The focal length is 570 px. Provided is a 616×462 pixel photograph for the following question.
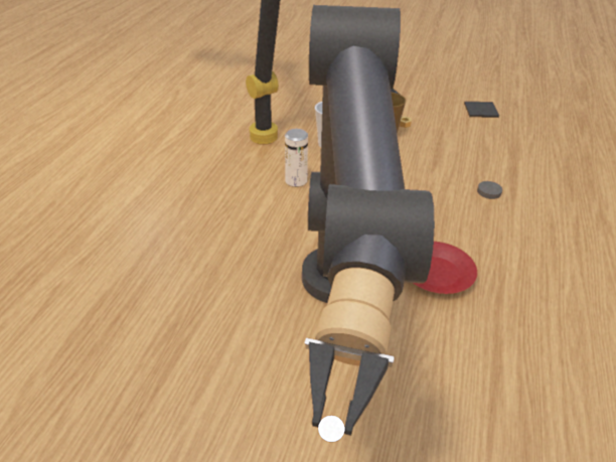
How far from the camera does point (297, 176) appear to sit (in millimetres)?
1330

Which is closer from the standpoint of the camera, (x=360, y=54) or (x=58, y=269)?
(x=360, y=54)

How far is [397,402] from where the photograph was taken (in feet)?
2.974

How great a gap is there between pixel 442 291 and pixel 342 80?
52.6cm

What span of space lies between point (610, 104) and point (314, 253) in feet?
3.817

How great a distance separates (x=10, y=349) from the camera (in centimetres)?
96.7

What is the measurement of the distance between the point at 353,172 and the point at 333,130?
0.080 metres

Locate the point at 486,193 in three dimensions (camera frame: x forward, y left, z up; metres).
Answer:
(1.326, -0.417, 0.087)

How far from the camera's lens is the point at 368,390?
1.713 ft

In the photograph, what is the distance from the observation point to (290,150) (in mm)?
1288

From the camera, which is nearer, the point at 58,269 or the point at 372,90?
the point at 372,90

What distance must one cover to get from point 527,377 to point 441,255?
30.6 cm

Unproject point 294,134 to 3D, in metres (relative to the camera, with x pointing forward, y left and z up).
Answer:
(1.282, 0.031, 0.220)

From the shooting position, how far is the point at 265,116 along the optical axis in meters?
1.462

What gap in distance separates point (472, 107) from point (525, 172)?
0.337 meters

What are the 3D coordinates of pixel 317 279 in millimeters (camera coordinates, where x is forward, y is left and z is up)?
(1065, -18, -91)

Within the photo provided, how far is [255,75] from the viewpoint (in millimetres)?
1395

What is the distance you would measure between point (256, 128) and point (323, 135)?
2.200 ft

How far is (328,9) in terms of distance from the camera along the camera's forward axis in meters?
0.725

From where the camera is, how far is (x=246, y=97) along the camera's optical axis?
5.620 ft
